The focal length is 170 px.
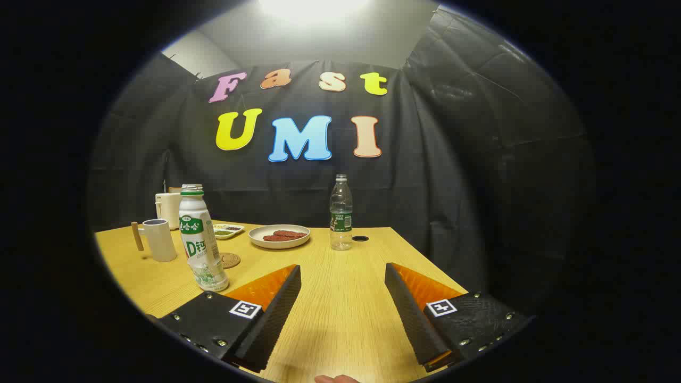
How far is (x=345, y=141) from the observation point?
2.621ft

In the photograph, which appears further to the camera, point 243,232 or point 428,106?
point 428,106

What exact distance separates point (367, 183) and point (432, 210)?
34.6 centimetres

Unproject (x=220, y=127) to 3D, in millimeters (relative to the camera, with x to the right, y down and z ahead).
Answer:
(-720, -475, 744)

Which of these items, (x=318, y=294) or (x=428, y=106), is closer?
(x=318, y=294)

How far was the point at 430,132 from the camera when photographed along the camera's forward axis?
758 mm

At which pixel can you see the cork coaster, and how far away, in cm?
[230,260], 28.1 cm

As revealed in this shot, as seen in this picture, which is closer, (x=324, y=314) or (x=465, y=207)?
(x=324, y=314)

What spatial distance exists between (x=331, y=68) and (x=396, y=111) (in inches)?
21.60

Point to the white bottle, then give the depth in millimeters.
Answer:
[201,239], 166 millimeters

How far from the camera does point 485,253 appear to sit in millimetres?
560

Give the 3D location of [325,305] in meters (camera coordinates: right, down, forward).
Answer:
(-0.024, 0.160, 0.186)

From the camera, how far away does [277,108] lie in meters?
0.774

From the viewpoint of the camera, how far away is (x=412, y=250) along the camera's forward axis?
39.0cm

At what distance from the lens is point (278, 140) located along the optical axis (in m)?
0.771

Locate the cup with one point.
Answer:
(158, 240)

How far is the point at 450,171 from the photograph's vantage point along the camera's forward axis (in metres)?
0.699

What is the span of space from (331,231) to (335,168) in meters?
0.462

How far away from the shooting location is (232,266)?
0.857 ft

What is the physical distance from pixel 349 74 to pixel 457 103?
663mm
